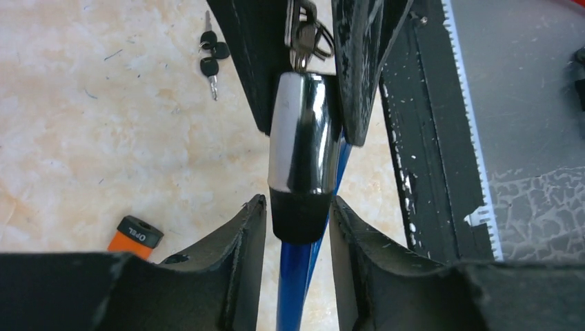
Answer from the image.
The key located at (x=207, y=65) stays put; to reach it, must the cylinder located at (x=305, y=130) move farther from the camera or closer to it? Farther.
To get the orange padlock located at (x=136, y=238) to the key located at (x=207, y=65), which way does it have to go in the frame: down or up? Up.
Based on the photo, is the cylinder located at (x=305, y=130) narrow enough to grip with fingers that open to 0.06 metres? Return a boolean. True
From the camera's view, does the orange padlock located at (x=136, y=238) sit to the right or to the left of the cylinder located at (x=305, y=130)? Left.
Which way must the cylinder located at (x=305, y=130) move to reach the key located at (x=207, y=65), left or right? Left.
